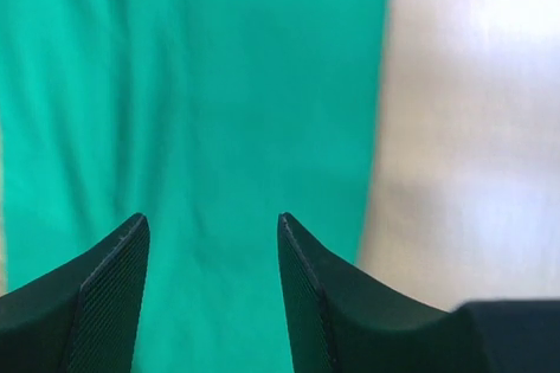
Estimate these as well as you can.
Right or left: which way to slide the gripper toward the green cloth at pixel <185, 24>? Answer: Left
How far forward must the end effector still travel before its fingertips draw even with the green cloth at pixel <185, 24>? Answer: ~13.2 cm
